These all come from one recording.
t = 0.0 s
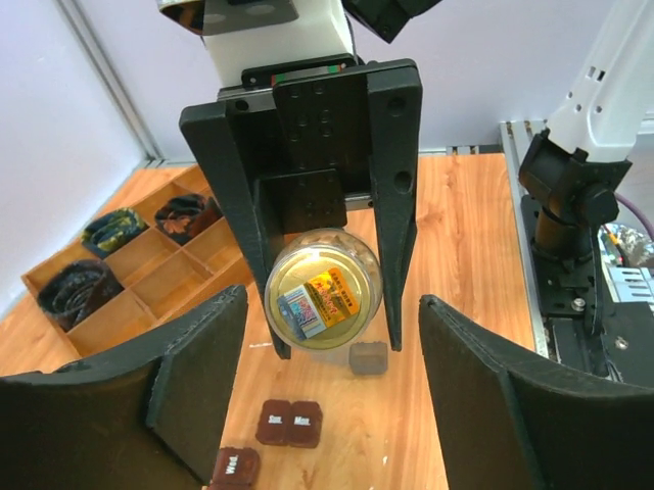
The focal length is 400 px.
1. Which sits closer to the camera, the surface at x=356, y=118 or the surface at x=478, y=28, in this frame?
the surface at x=356, y=118
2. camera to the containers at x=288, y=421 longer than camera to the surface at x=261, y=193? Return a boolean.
true
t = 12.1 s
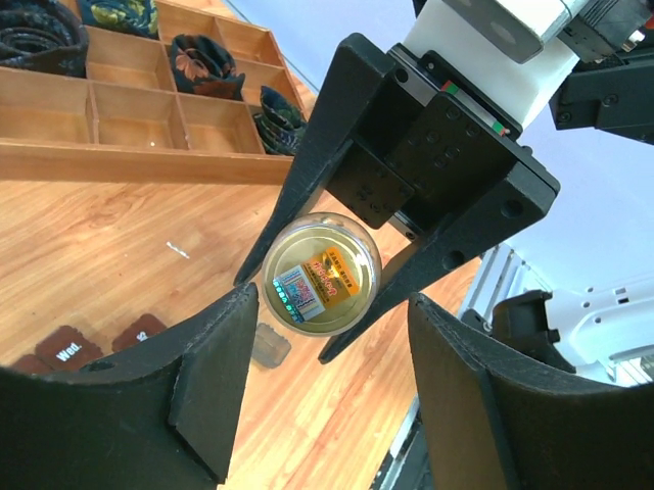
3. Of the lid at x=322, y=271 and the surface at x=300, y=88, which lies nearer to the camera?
the lid at x=322, y=271
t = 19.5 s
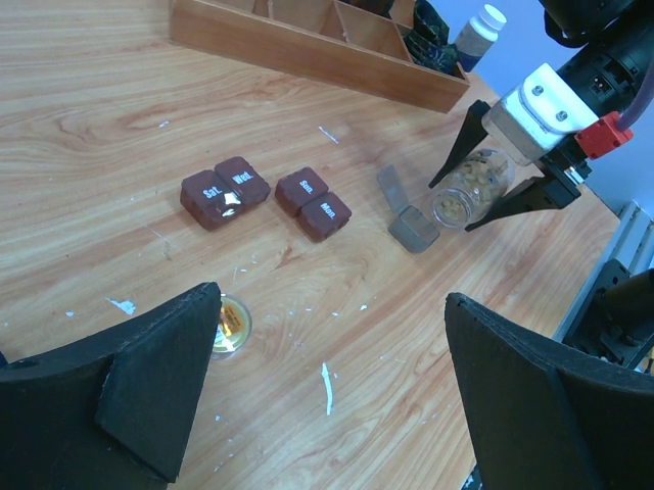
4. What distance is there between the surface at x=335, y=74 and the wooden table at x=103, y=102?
approx. 239 mm
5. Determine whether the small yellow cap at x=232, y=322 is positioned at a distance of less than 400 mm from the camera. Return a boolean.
true
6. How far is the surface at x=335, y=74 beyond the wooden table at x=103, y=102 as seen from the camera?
approx. 134 mm
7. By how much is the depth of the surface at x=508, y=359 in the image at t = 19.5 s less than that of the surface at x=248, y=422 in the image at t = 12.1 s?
257 mm
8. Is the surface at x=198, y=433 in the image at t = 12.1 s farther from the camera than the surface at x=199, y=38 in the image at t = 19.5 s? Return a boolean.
false
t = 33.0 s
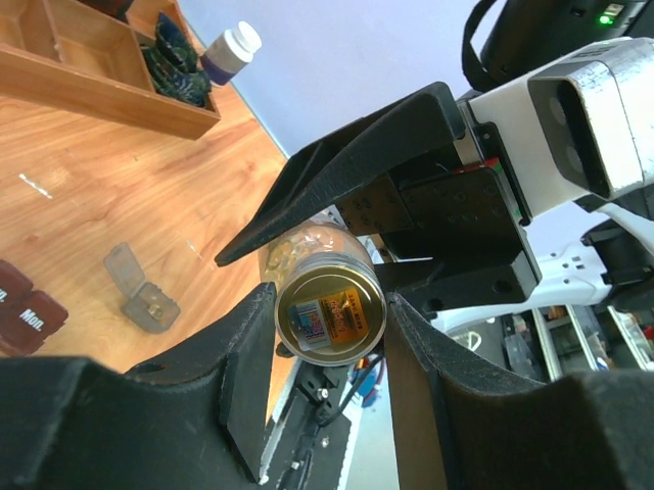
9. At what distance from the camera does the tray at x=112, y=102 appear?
approx. 377 mm
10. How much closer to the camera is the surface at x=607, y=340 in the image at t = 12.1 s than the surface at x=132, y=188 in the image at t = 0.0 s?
422 mm
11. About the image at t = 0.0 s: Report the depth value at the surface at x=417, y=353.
approx. 420 mm
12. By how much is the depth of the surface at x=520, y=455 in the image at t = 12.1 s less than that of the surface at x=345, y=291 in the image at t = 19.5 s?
252 mm
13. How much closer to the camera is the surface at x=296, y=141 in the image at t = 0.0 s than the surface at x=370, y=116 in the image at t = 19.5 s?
267 mm
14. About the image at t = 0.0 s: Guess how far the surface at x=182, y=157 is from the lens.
approx. 899 mm
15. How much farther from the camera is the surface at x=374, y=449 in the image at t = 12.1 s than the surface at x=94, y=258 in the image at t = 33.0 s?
71 mm
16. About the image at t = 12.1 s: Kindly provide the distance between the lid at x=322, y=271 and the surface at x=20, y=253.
approx. 321 mm
